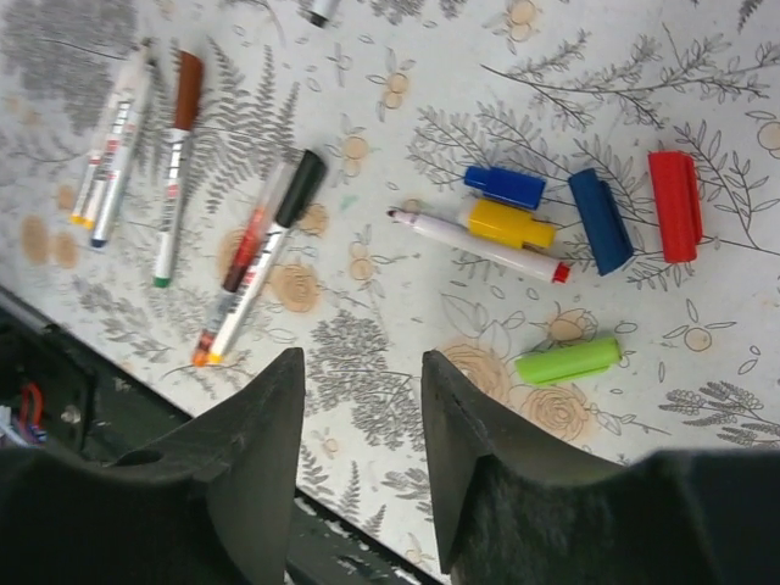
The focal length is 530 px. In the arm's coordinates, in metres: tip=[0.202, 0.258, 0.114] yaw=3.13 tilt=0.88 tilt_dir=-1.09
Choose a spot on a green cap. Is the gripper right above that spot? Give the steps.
Green cap: pixel (545, 368)
Spot straight below the gripper: (483, 307)
Error right in the image ≈ 0.031 m
Error up in the image ≈ -0.023 m
Image right, in the arm's axes = (cos(yaw), sin(yaw)) = (cos(3.13), sin(3.13)) = (-1.000, 0.012)
Image up, in the arm's axes = (-sin(yaw), cos(yaw)) = (-0.012, -1.000)
Move = error right × image right + error up × image up = 0.031 × (-1.000, 0.012) + (-0.023) × (-0.012, -1.000) = (-0.031, 0.023) m
Target = tip + move = (0.202, 0.258) + (-0.031, 0.023) = (0.171, 0.281) m
Length of the move = √((-0.031)² + 0.023²) = 0.039 m
Lined up (within 0.02 m)? 0.039 ≥ 0.02, so no
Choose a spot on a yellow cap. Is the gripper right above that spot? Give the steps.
Yellow cap: pixel (495, 222)
Spot straight below the gripper: (483, 307)
Error right in the image ≈ 0.009 m
Error up in the image ≈ 0.038 m
Image right, in the arm's axes = (cos(yaw), sin(yaw)) = (cos(3.13), sin(3.13)) = (-1.000, 0.012)
Image up, in the arm's axes = (-sin(yaw), cos(yaw)) = (-0.012, -1.000)
Move = error right × image right + error up × image up = 0.009 × (-1.000, 0.012) + 0.038 × (-0.012, -1.000) = (-0.009, -0.038) m
Target = tip + move = (0.202, 0.258) + (-0.009, -0.038) = (0.193, 0.220) m
Length of the move = √((-0.009)² + (-0.038)²) = 0.039 m
Lined up (within 0.02 m)? 0.039 ≥ 0.02, so no
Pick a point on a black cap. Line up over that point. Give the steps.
Black cap: pixel (312, 170)
Spot straight below the gripper: (483, 307)
Error right in the image ≈ -0.087 m
Error up in the image ≈ 0.065 m
Image right, in the arm's axes = (cos(yaw), sin(yaw)) = (cos(3.13), sin(3.13)) = (-1.000, 0.012)
Image up, in the arm's axes = (-sin(yaw), cos(yaw)) = (-0.012, -1.000)
Move = error right × image right + error up × image up = -0.087 × (-1.000, 0.012) + 0.065 × (-0.012, -1.000) = (0.086, -0.066) m
Target = tip + move = (0.202, 0.258) + (0.086, -0.066) = (0.288, 0.192) m
Length of the move = √(0.086² + (-0.066)²) = 0.108 m
Lined up before moving (within 0.02 m)? 0.108 ≥ 0.02, so no
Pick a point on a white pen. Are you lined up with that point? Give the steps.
White pen: pixel (530, 262)
Spot straight below the gripper: (483, 307)
Error right in the image ≈ 0.023 m
Error up in the image ≈ 0.021 m
Image right, in the arm's axes = (cos(yaw), sin(yaw)) = (cos(3.13), sin(3.13)) = (-1.000, 0.012)
Image up, in the arm's axes = (-sin(yaw), cos(yaw)) = (-0.012, -1.000)
Move = error right × image right + error up × image up = 0.023 × (-1.000, 0.012) + 0.021 × (-0.012, -1.000) = (-0.023, -0.021) m
Target = tip + move = (0.202, 0.258) + (-0.023, -0.021) = (0.179, 0.237) m
Length of the move = √((-0.023)² + (-0.021)²) = 0.031 m
Lined up (within 0.02 m)? 0.031 ≥ 0.02, so no
